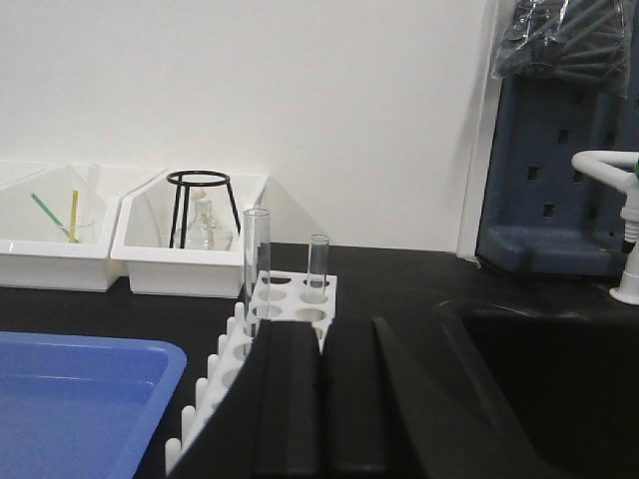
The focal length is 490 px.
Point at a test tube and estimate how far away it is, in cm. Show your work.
Pixel: (314, 294)
Edge pixels: (314, 303), (318, 235)
Apparent size = √((318 - 314)² + (303 - 235)²) = 68 px
Real size ≈ 5.5 cm
Distance from the camera = focal length · real size / apparent size = 490 · 5.5 / 68 = 39.6 cm
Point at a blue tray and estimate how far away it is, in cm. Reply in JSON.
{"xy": [83, 399], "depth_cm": 40.9}
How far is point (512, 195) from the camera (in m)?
0.76
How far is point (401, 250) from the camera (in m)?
0.81
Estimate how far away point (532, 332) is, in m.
0.61
